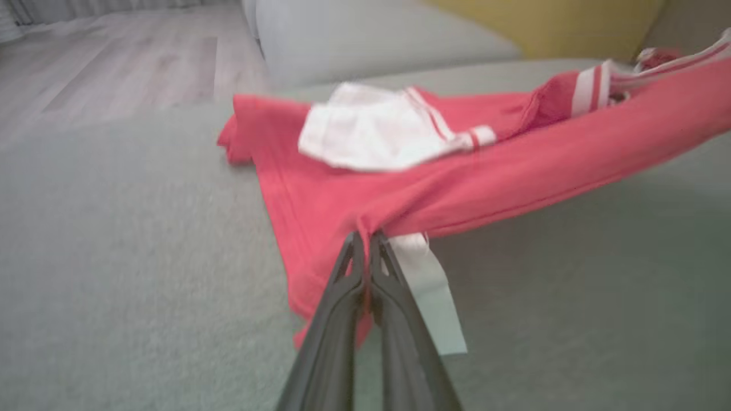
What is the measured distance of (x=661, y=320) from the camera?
163 mm

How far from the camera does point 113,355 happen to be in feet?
0.45

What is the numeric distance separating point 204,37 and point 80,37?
97.2 cm

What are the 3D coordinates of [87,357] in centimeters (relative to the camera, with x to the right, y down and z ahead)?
(-14.2, 7.1, 13.5)

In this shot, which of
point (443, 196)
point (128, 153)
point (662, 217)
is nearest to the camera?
point (443, 196)

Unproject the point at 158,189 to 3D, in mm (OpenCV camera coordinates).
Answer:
(-162, -23, 216)

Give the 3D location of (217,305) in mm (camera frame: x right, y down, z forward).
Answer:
(-82, 48, 155)

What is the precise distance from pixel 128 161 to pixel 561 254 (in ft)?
1.17

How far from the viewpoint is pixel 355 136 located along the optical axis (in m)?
0.21

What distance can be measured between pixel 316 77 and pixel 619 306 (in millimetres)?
555

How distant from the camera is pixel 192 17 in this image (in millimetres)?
2215

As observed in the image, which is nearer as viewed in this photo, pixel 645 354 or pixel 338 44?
pixel 645 354

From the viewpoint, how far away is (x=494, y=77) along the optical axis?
38.4 cm

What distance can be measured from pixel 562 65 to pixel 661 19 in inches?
20.89

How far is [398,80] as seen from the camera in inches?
14.55

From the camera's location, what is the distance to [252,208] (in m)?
0.20

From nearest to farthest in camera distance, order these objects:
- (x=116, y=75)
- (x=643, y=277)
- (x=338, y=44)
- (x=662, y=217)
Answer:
1. (x=643, y=277)
2. (x=662, y=217)
3. (x=338, y=44)
4. (x=116, y=75)

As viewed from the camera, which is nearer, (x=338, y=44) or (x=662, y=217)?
(x=662, y=217)

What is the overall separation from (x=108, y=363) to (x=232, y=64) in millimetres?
1710

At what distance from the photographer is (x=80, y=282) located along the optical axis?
0.16 m

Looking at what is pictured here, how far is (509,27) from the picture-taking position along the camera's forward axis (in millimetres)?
731

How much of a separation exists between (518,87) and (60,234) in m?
0.48

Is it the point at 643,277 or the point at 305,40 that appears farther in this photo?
the point at 305,40
